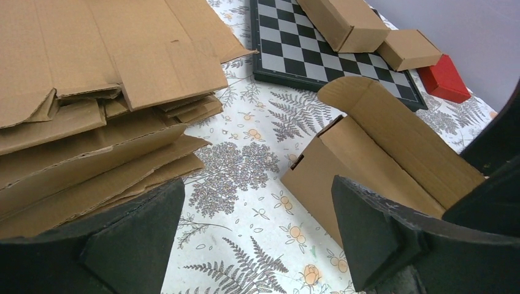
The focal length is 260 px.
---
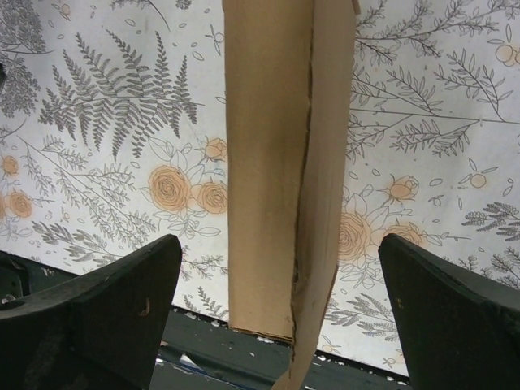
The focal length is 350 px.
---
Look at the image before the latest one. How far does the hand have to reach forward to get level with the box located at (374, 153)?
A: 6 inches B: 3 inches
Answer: B: 3 inches
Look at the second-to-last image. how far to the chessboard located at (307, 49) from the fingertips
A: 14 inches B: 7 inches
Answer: A: 14 inches
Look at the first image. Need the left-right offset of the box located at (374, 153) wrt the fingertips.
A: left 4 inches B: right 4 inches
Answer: B: right 4 inches
